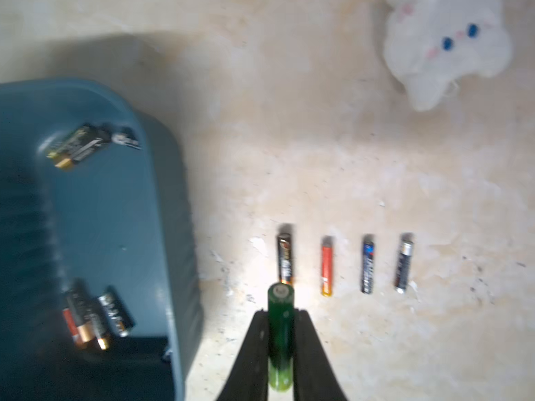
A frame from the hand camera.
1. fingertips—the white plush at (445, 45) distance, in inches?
7.1 inches
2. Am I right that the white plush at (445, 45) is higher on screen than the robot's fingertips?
yes
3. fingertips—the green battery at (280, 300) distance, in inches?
0.9 inches
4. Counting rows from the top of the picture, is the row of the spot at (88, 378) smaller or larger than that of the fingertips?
larger
